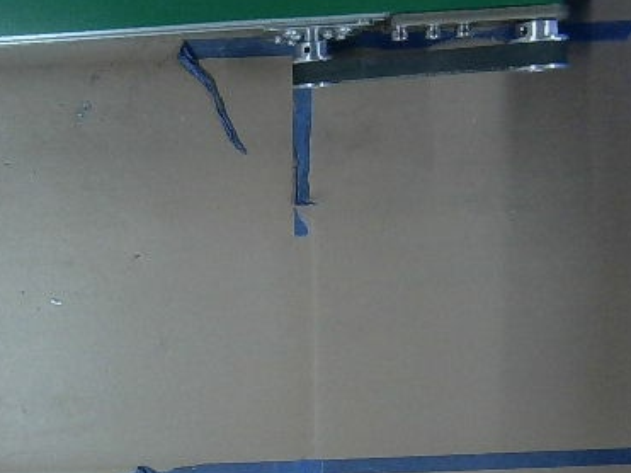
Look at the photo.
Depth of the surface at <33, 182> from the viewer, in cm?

42.4

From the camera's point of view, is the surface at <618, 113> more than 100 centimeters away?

No.

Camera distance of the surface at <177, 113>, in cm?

42.8

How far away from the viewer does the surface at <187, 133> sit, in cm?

42.9

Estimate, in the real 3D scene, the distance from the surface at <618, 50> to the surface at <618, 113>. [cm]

3.3

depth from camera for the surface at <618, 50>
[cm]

44.6

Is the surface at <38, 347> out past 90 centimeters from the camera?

No.

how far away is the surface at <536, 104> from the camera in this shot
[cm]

44.6

